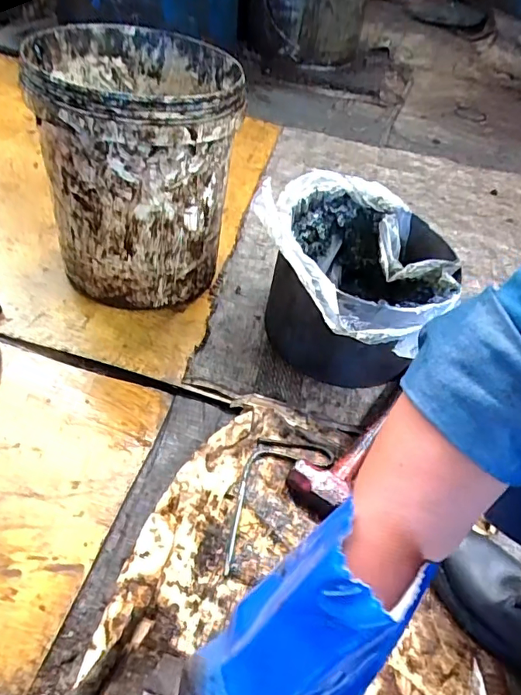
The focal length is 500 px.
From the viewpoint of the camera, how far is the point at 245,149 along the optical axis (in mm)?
1181

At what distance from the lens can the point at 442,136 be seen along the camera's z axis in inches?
47.56

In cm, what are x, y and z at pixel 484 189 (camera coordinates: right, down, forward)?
(50.9, -35.9, 112.7)

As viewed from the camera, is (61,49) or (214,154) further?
(61,49)

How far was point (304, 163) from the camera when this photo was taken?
1128mm

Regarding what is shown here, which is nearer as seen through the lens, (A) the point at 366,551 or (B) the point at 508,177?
(A) the point at 366,551

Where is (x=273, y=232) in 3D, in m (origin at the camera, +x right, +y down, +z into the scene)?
(0.017, -0.155, 0.666)

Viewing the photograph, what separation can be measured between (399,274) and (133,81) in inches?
22.28

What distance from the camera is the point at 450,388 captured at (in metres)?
0.274

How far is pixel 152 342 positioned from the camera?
77.2cm

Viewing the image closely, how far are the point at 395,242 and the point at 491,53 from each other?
39.38 inches

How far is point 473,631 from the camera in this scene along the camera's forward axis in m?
0.541

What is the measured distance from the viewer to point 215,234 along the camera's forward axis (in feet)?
2.606

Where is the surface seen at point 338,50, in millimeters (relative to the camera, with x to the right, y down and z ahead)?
(207, -789, 1314)

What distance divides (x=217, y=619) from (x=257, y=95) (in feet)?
4.099

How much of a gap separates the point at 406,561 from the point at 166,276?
0.604 meters

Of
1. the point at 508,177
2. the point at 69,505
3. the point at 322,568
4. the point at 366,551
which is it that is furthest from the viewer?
the point at 508,177

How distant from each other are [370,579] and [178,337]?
1.863ft

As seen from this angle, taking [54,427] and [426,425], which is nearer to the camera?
[426,425]

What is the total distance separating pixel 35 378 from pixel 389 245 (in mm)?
575

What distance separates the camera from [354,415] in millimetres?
715

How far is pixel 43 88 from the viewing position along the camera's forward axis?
63.1 cm

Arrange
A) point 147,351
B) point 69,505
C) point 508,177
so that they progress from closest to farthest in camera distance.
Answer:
point 69,505 < point 147,351 < point 508,177
